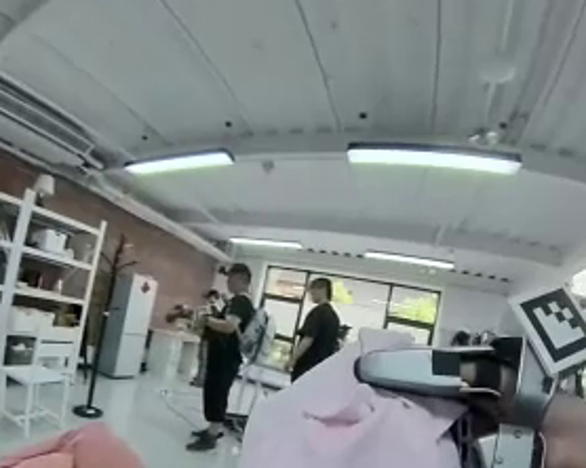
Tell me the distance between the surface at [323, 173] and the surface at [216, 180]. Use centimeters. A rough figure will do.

Around 148 cm, point to point.

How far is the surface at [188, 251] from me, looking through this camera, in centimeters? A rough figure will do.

It's 624 cm away.

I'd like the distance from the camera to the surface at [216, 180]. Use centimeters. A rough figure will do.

Looks like 442 cm.

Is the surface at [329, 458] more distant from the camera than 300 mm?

no

